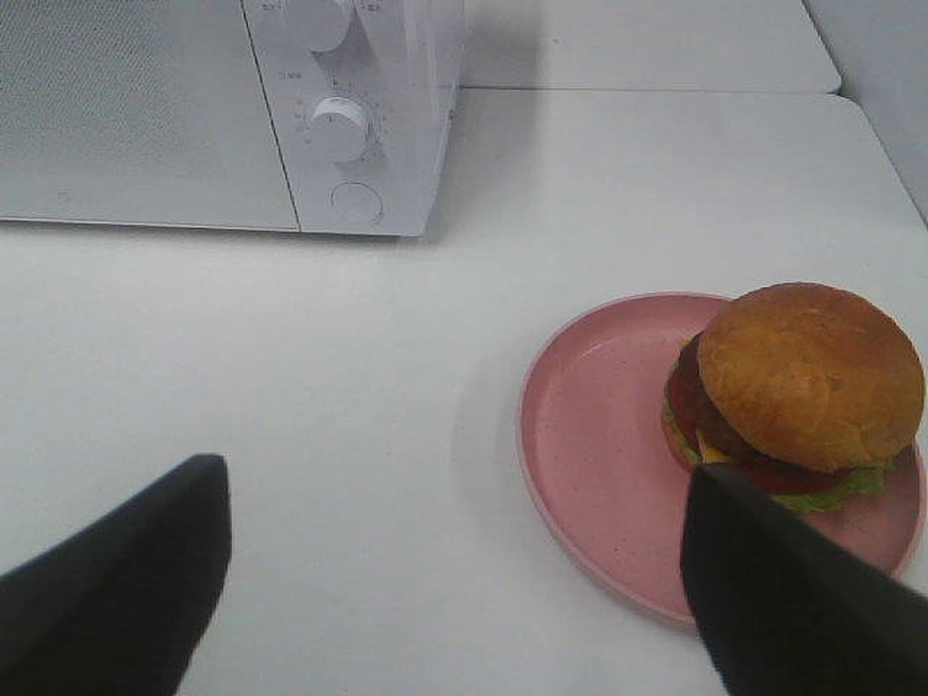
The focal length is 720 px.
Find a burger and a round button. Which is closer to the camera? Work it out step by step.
Burger: pixel (798, 392), depth ~ 32.9 cm
Round button: pixel (355, 202), depth ~ 50.4 cm
Depths: 32.9 < 50.4
Answer: burger
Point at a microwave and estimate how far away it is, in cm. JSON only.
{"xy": [226, 115], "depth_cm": 46.3}
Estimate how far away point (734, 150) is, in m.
0.596
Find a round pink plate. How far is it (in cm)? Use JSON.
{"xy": [606, 482], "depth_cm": 38.8}
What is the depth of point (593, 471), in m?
0.393
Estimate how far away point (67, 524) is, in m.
0.384
